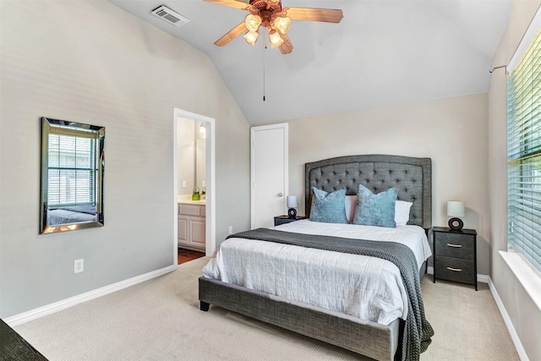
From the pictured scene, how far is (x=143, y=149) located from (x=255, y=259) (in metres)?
2.04

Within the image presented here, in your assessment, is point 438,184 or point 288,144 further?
point 288,144

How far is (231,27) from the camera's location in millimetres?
3436

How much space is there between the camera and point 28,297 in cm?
246

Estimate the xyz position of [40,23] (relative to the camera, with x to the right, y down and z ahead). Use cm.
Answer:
(-208, -142, 252)

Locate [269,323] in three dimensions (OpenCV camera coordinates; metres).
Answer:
(-0.01, 1.17, 2.30)

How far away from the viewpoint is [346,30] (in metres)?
3.16

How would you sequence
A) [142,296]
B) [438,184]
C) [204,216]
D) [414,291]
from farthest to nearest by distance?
[204,216]
[438,184]
[142,296]
[414,291]

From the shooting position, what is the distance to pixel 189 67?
3.94 meters

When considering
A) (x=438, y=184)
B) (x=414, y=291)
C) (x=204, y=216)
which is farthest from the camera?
(x=204, y=216)

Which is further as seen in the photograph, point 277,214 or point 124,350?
point 277,214

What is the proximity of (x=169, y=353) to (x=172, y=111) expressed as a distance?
2839 mm

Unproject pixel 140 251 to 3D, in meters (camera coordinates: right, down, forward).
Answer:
(-1.56, 0.85, 3.37)

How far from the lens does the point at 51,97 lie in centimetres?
261

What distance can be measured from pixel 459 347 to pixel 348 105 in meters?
3.11

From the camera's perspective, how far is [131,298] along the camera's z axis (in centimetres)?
288

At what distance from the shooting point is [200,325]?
235 cm

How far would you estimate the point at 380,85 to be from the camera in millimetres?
3688

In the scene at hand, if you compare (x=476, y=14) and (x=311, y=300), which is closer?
(x=311, y=300)

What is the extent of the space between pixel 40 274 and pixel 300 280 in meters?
2.35

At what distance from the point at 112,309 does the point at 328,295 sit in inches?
80.5

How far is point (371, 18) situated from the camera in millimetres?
2955

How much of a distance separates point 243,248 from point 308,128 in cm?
269
